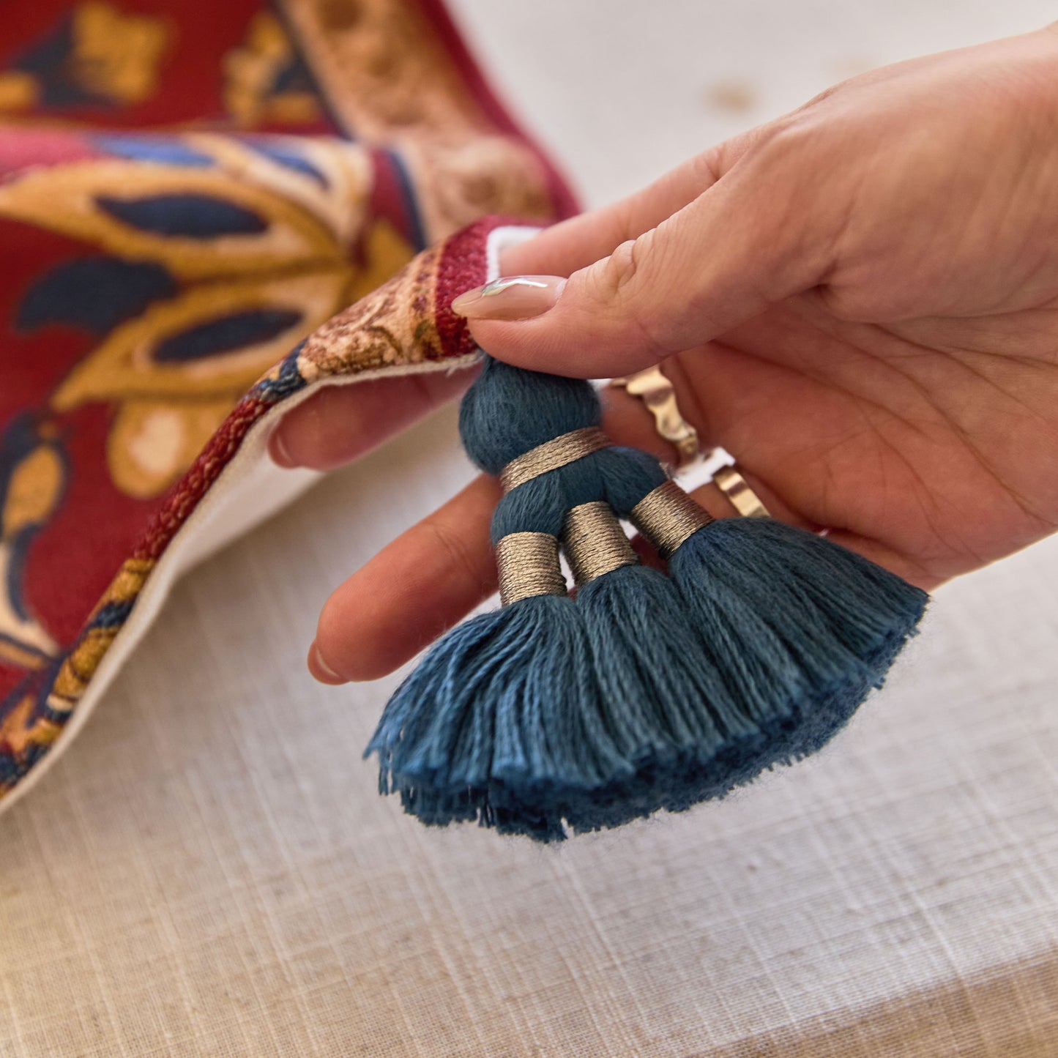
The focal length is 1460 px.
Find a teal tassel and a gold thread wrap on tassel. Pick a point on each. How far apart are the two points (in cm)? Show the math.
Teal tassel: pixel (630, 649), depth ≈ 19.7 cm
Gold thread wrap on tassel: pixel (553, 455), depth ≈ 21.4 cm
Difference in the image plane ≈ 2.9 cm
Depth difference = 21.4 - 19.7 = 1.7 cm
Straight-line distance = √(difference in the image plane² + depth difference²) = √(2.9² + 1.7²) = 3.4 cm
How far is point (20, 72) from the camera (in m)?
0.309
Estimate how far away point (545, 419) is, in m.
0.215
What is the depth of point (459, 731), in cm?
19.2
